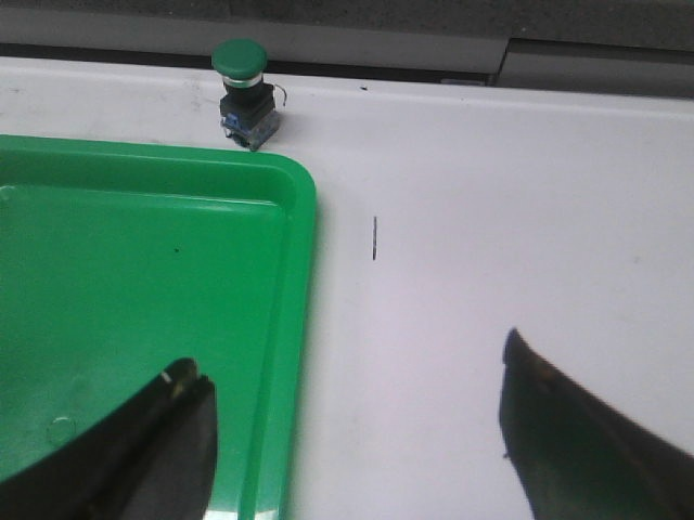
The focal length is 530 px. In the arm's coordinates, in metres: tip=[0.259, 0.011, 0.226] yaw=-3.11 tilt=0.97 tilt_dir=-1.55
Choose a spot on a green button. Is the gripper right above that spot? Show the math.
Green button: pixel (236, 59)
Where the gripper would land: below the picture
Error right in the picture ≈ -0.075 m
Error up in the picture ≈ 0.278 m
Picture right, in the arm's axes = (cos(yaw), sin(yaw)) = (cos(-3.11), sin(-3.11)) = (-1.000, -0.032)
Picture up, in the arm's axes = (-sin(yaw), cos(yaw)) = (0.032, -1.000)
Move = error right * picture right + error up * picture up = -0.075 * (-1.000, -0.032) + 0.278 * (0.032, -1.000) = (0.084, -0.276) m
Goal = tip + move = (0.259, 0.011) + (0.084, -0.276) = (0.343, -0.265) m
Length of the move = sqrt(0.084^2 + (-0.276)^2) = 0.288 m
Lined up (within 0.02 m)? 0.288 >= 0.02, so no
